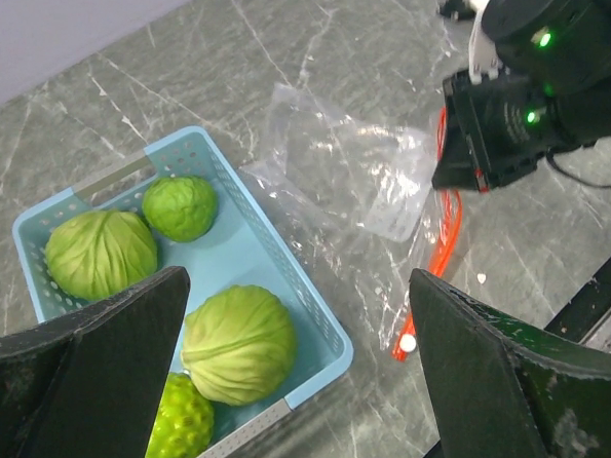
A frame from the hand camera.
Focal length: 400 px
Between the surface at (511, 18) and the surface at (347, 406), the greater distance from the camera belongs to the surface at (347, 406).
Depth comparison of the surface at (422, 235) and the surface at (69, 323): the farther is the surface at (422, 235).
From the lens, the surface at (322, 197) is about 47 cm away.
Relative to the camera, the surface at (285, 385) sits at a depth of 37 cm.
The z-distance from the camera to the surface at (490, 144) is 31 cm.
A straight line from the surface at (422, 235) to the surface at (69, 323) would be 39 cm long.
